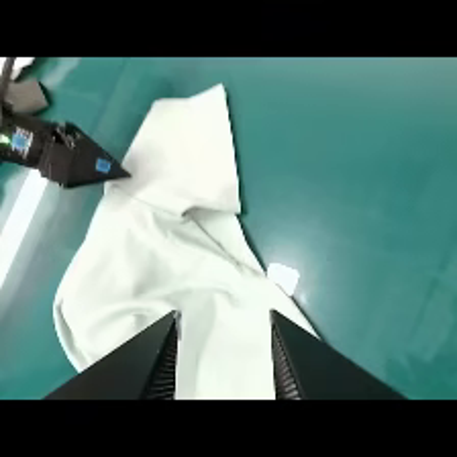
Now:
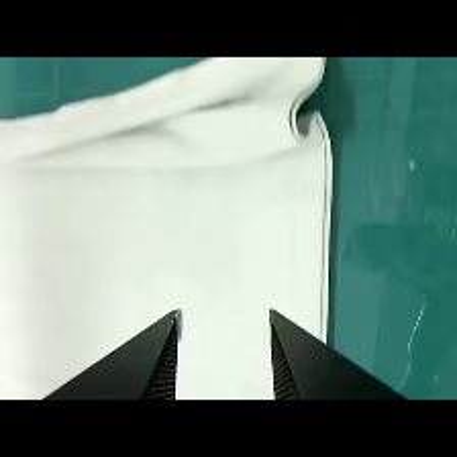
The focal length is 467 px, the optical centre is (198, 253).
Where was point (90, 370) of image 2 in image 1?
on the gripper
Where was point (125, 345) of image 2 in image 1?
on the gripper
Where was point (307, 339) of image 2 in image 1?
on the gripper
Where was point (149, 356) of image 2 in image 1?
on the gripper
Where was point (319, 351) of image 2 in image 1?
on the gripper
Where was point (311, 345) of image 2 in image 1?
on the gripper
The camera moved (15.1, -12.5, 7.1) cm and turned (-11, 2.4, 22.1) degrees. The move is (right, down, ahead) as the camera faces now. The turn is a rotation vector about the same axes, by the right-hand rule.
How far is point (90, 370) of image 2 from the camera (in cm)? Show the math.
Match in image 1: it moves with the camera, so can't triangulate
Estimated depth ≈ 11.5 cm
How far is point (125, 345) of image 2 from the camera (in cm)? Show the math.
Match in image 1: it moves with the camera, so can't triangulate
Estimated depth ≈ 13.2 cm
